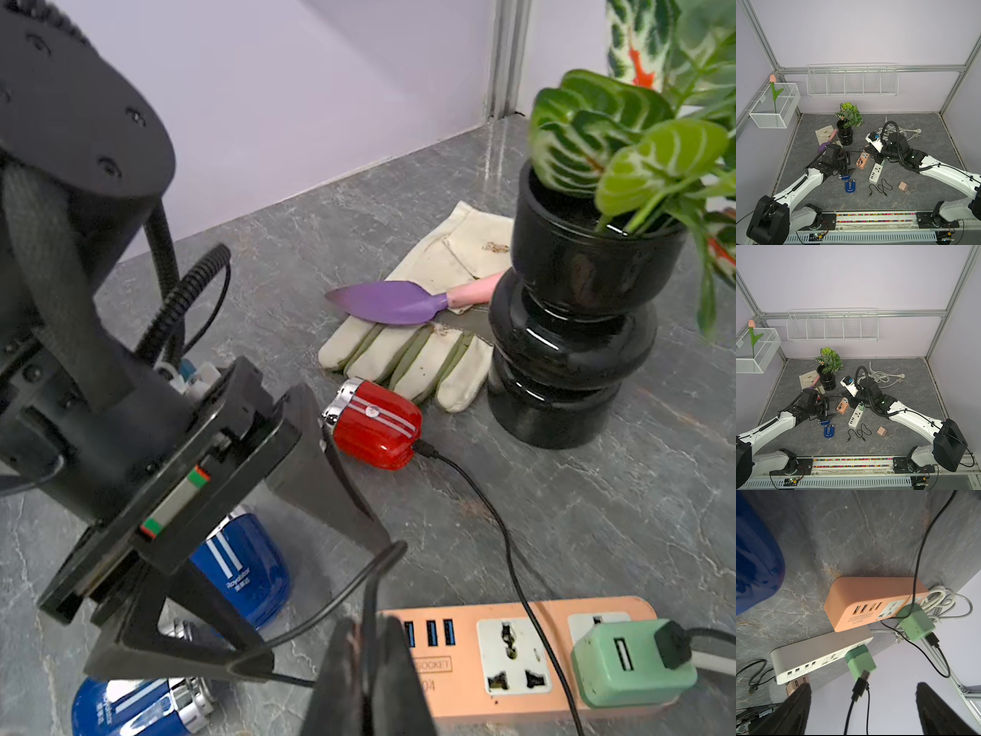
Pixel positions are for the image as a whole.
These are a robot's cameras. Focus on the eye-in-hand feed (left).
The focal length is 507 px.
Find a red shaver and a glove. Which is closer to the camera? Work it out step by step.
Red shaver: pixel (378, 426), depth ≈ 36.3 cm
Glove: pixel (417, 363), depth ≈ 42.8 cm
Compare the depths: 36.3 < 42.8
Answer: red shaver
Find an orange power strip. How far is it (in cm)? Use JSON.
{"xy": [518, 656], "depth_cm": 26.8}
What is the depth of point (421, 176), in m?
0.629
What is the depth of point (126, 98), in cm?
15.1
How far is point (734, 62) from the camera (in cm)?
19.9
